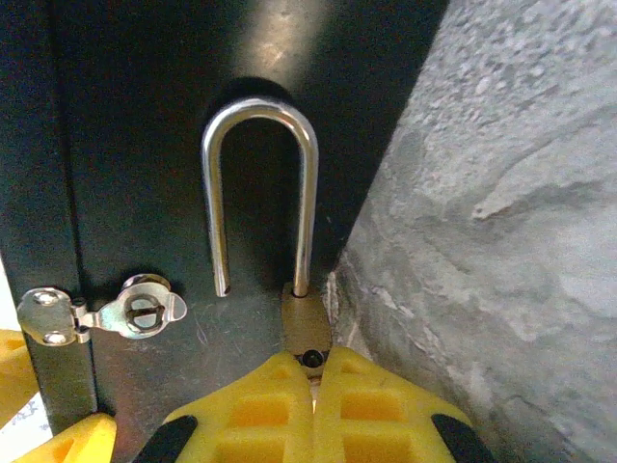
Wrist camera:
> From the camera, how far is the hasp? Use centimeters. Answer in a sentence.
Seen from the camera, the hasp lies at a depth of 9.8 cm.
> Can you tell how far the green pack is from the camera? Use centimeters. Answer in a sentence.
I don't see a green pack.
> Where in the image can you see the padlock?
(x=307, y=323)
